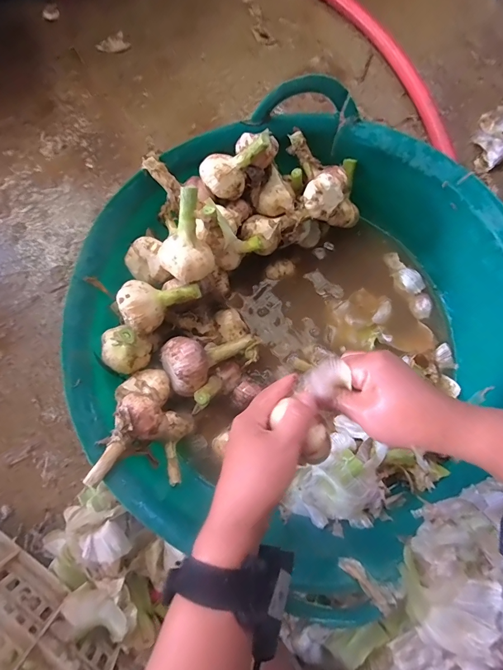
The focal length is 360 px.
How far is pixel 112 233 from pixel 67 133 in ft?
1.277

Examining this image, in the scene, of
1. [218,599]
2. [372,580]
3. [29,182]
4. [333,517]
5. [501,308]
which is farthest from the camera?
[29,182]

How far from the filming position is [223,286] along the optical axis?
0.496 metres

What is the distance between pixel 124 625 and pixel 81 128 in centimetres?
78.2

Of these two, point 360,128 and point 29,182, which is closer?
point 360,128

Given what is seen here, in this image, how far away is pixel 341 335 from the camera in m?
0.510

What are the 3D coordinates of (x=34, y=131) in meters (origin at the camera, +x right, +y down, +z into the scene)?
(-0.405, -0.380, 0.673)

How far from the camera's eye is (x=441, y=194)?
0.483 m

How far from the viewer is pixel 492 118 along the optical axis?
704 mm

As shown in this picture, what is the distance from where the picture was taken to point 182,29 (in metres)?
0.778

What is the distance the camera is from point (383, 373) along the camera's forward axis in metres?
0.279

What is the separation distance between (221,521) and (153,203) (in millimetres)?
386

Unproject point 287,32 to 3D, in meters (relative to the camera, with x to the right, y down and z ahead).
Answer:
(0.077, -0.649, 0.772)

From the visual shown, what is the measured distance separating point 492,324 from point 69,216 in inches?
26.36

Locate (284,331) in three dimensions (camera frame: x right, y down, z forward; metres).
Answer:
(0.045, -0.004, 0.502)

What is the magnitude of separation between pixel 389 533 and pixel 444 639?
0.106 meters

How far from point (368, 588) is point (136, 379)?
30.8 cm

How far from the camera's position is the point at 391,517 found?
41.0 cm

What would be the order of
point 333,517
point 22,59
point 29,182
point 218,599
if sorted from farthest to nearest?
point 22,59 → point 29,182 → point 333,517 → point 218,599

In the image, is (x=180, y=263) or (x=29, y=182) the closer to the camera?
(x=180, y=263)

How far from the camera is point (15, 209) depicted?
0.616 m

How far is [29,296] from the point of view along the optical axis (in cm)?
57.7

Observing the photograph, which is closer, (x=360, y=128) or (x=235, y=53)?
(x=360, y=128)
